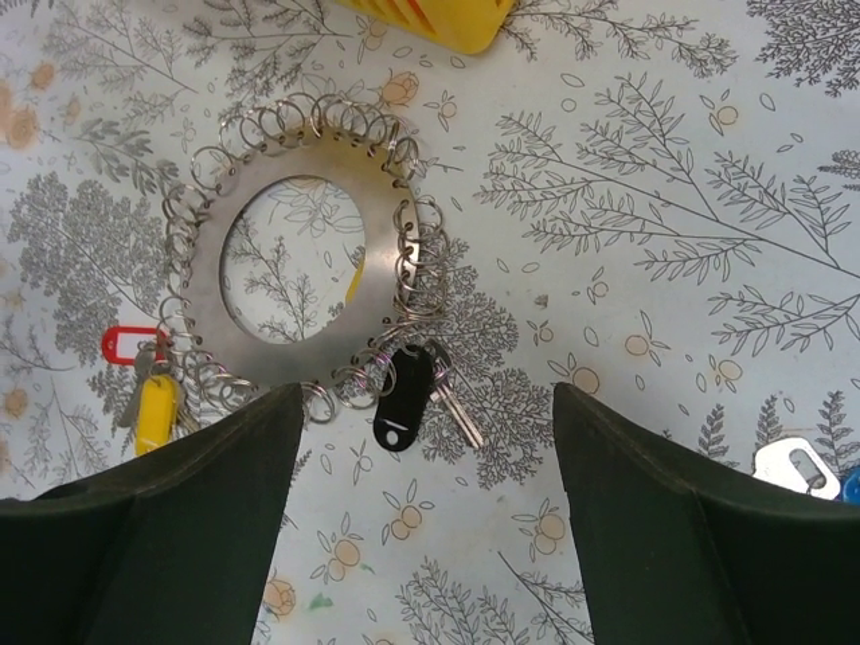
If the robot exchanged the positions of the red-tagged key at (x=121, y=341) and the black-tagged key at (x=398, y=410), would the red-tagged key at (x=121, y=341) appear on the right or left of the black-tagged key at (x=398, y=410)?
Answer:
right
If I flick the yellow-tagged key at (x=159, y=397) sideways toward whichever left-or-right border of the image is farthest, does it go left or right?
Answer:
right
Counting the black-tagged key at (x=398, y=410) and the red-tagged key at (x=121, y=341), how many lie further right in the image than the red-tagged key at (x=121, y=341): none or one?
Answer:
one
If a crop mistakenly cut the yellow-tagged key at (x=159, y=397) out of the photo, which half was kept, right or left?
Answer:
right
